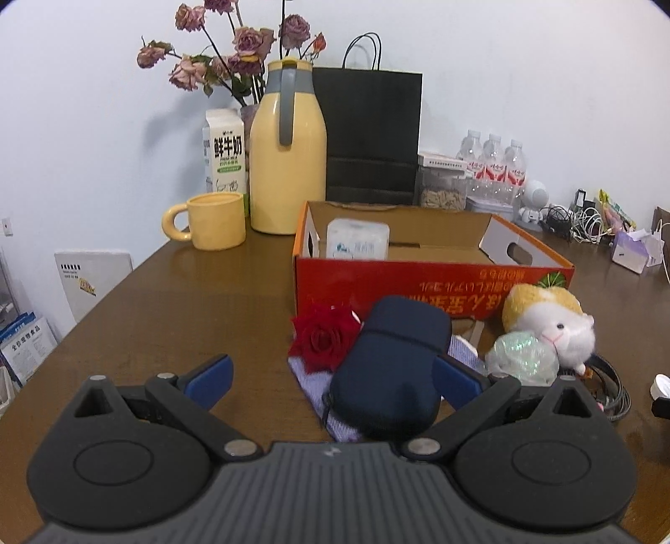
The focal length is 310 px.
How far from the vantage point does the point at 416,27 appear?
21.70 inches

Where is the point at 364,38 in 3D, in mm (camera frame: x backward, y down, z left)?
(-573, -570, -75)

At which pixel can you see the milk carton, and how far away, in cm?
[224,152], 55.1 cm

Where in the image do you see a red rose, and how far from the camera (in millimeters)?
[323, 334], 228 millimeters

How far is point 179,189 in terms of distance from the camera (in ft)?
2.47

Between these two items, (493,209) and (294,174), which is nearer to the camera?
(294,174)

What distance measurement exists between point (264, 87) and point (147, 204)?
0.49 m

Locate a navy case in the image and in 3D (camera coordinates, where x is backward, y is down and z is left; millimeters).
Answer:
(392, 370), at (-195, 59, -38)

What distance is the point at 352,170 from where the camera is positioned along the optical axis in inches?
24.52

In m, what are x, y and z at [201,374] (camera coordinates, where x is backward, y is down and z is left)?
(-0.108, 0.036, 0.050)

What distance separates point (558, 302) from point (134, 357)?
0.40 meters

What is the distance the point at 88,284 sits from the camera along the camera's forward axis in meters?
0.88

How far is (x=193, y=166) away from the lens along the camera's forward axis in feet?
2.38

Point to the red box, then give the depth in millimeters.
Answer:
[431,284], 289 millimeters

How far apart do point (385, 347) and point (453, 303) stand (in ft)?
0.42

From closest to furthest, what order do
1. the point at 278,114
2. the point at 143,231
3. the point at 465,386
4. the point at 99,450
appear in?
1. the point at 99,450
2. the point at 465,386
3. the point at 278,114
4. the point at 143,231

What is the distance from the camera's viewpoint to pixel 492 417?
7.0 centimetres

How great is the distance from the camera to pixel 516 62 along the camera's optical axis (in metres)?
0.56

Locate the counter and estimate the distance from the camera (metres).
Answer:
[201,309], 0.320 metres

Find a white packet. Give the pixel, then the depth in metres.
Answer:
(357,240), 0.312 metres

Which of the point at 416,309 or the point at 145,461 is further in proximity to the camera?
the point at 416,309

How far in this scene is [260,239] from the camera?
51.4 centimetres

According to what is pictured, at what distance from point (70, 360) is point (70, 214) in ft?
2.95
